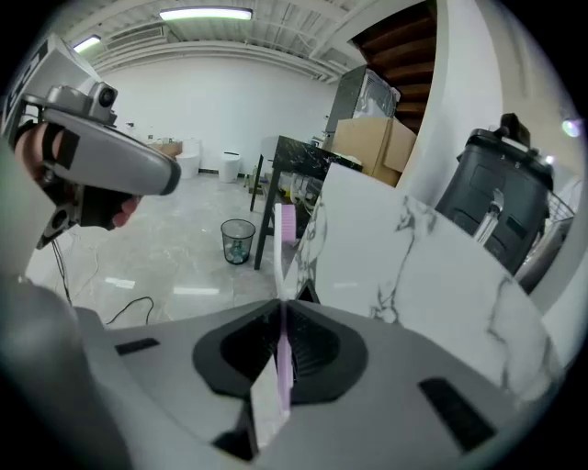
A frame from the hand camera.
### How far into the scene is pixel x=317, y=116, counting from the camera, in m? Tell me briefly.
Looking through the camera, pixel x=317, y=116 is about 2.37m away.

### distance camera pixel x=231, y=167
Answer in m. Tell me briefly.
Pixel x=231, y=167 has a depth from the camera of 2.31m.

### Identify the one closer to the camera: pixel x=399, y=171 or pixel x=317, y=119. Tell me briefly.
Checking pixel x=399, y=171 against pixel x=317, y=119, the one with less depth is pixel x=399, y=171.

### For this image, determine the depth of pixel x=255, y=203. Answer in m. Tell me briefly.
Seen from the camera, pixel x=255, y=203 lies at a depth of 1.93m.

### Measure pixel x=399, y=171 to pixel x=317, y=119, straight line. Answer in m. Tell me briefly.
Pixel x=399, y=171 and pixel x=317, y=119 are 2.74m apart.

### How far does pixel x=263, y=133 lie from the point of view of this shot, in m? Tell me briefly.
In this image, the depth of pixel x=263, y=133 is roughly 2.39m.

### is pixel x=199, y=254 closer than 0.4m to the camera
no

